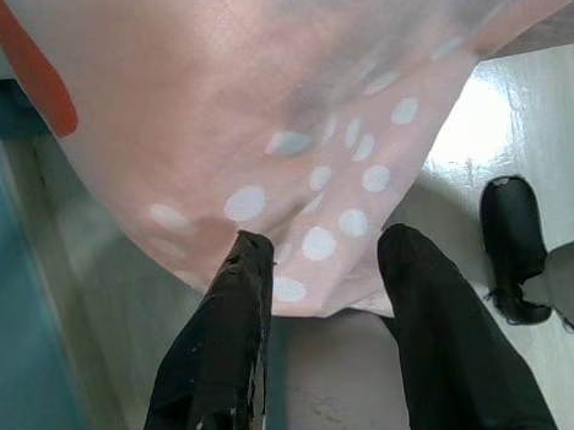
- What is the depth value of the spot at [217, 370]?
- The depth is 6.8 centimetres.
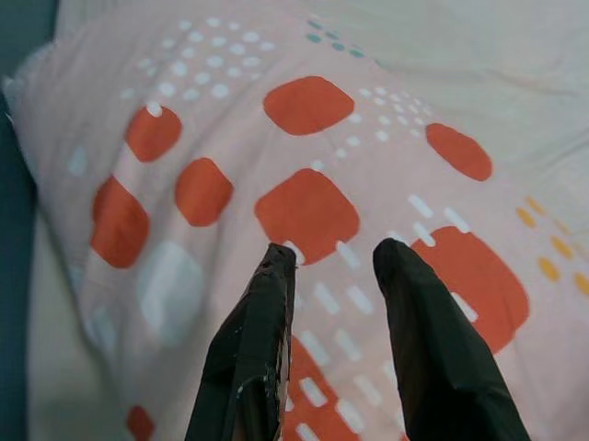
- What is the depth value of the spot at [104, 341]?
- The depth is 26.1 centimetres.
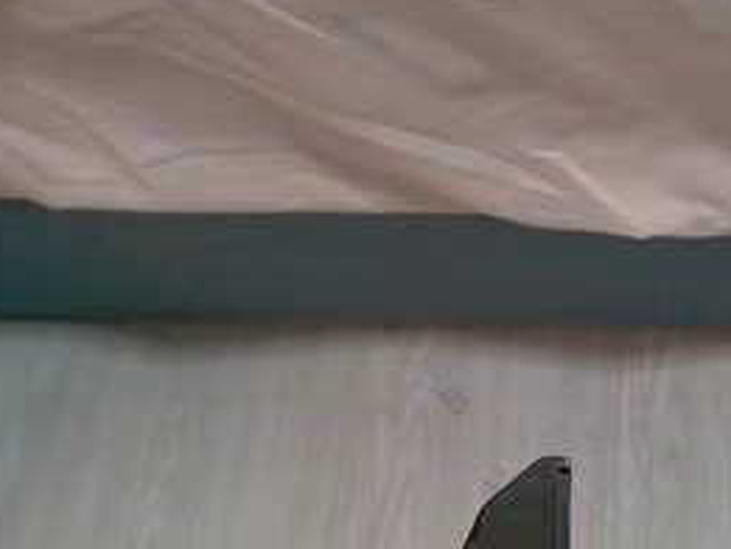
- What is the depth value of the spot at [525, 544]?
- The depth is 8.5 centimetres.
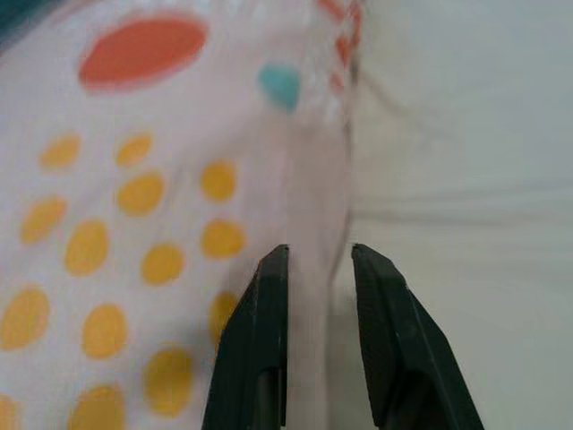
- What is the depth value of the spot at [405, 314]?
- The depth is 7.6 centimetres.
